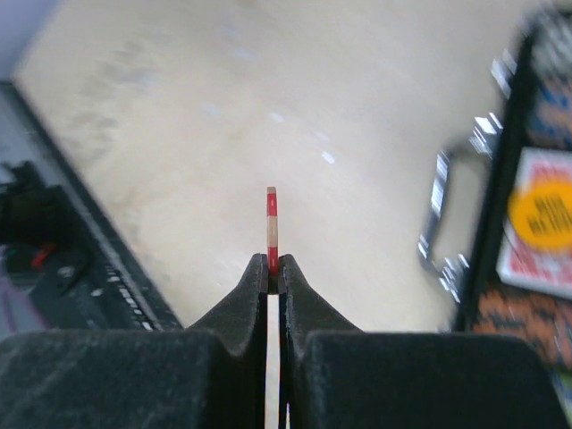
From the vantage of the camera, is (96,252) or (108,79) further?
(108,79)

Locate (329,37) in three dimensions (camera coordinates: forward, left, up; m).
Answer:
(0.378, -0.042, 0.171)

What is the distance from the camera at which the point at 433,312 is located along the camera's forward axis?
0.312m

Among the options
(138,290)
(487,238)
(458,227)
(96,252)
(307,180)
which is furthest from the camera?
(96,252)

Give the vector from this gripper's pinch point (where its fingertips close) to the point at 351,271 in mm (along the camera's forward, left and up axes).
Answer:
(192, -62, -32)

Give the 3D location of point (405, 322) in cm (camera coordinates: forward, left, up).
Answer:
(31.9, -9.8, -8.9)

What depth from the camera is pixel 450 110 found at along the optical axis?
32.5 cm

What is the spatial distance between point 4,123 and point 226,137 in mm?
388

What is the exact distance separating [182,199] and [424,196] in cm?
24.9

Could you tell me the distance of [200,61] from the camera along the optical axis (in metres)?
0.437

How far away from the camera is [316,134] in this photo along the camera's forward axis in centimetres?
37.1

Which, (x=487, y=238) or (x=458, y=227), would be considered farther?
(x=458, y=227)

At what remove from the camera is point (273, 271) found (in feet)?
0.398

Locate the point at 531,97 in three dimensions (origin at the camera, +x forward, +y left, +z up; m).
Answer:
(0.270, -0.169, 0.080)

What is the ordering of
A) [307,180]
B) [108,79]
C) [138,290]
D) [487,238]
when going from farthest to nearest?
[108,79]
[138,290]
[307,180]
[487,238]

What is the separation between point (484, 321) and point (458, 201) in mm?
99

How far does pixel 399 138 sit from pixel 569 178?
12.8 cm

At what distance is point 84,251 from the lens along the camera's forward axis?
0.466 meters

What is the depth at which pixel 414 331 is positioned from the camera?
1.031 feet

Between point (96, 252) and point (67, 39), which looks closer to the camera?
point (96, 252)

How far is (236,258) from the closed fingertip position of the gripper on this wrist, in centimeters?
24.5

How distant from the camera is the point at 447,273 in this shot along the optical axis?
283 mm

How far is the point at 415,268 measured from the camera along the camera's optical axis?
0.321m

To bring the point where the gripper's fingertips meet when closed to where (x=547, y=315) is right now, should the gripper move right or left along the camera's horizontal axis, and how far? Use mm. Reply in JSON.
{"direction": "right", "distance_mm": 170}

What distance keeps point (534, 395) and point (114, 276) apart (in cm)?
47.4

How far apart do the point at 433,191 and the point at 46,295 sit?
0.472 metres

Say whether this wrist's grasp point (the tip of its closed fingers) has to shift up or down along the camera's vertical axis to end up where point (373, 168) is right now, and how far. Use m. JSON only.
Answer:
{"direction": "up", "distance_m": 0.058}
